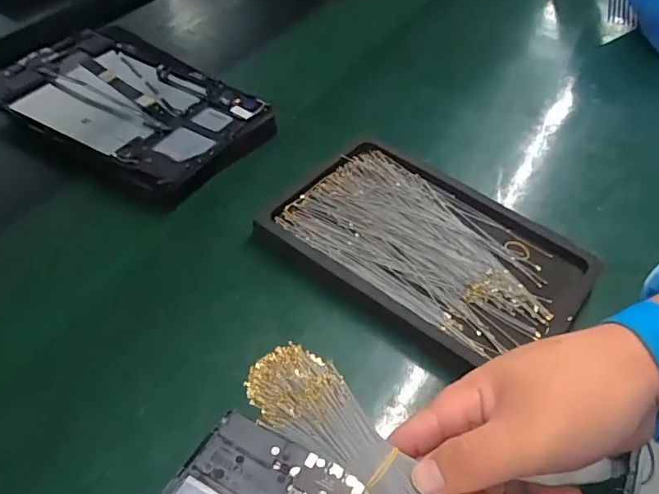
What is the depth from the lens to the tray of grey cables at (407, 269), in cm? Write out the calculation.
Edges: (306, 180), (568, 331)
Physical span across the view ≈ 24.6 cm
Span in pixels = √((568 − 306)² + (331 − 180)²) = 302 px
Focal length ≈ 510 px
Distance = focal length × physical span ÷ span in pixels = 510 × 24.6 ÷ 302 = 41.5 cm
